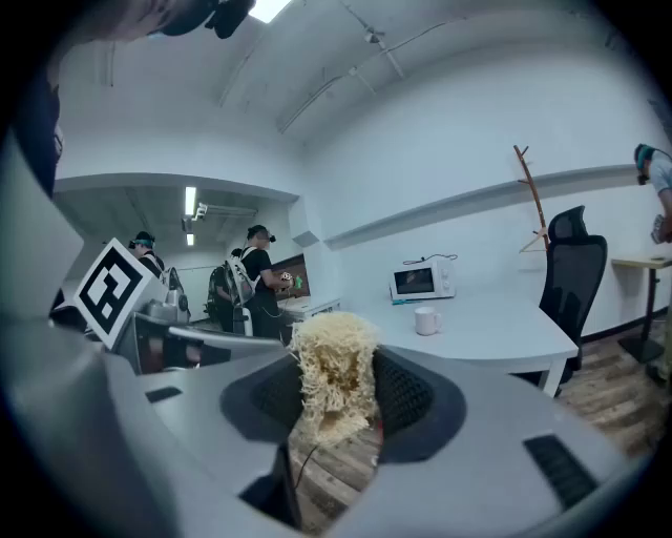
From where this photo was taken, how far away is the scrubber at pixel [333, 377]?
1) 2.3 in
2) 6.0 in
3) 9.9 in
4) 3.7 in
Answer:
4
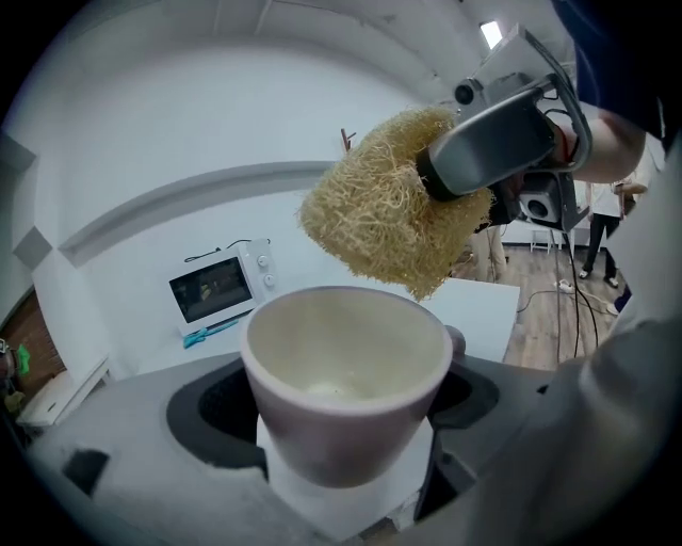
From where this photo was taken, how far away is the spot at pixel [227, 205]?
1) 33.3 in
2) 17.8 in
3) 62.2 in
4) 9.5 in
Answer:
1
